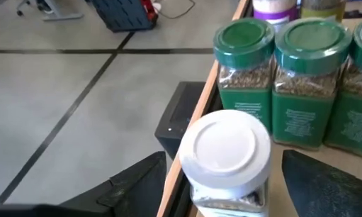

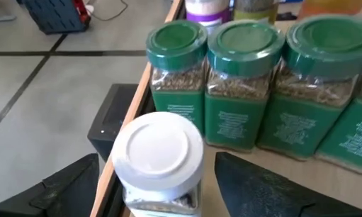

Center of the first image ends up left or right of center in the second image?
Left.
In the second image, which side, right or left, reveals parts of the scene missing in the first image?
Right.
